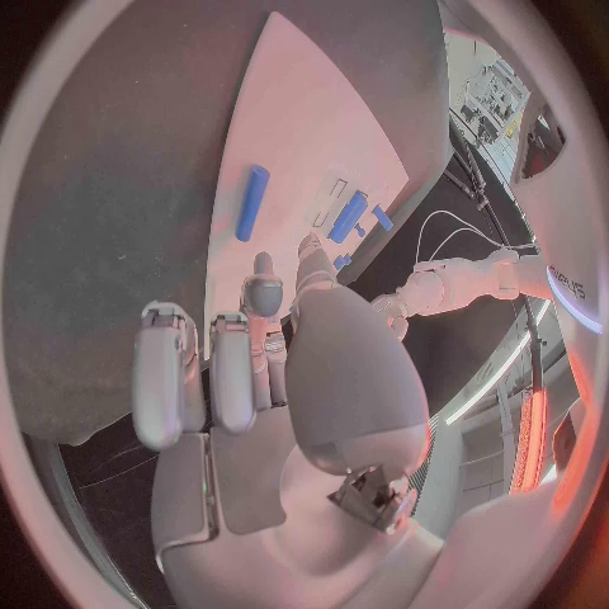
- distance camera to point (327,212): 0.195 m.
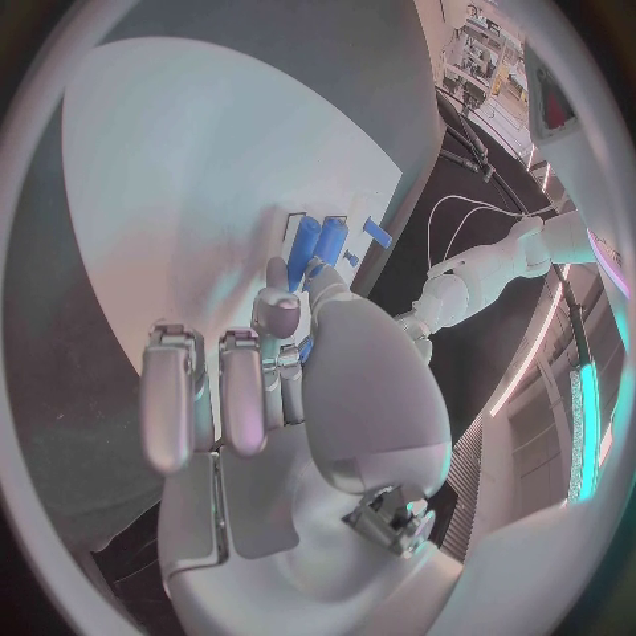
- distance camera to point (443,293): 0.314 m.
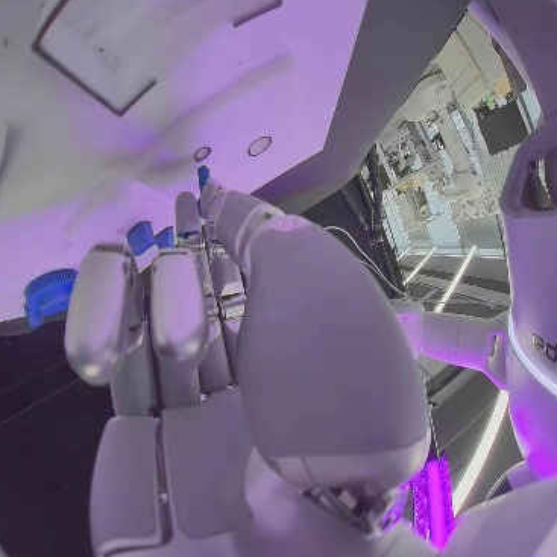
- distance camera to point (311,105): 0.145 m.
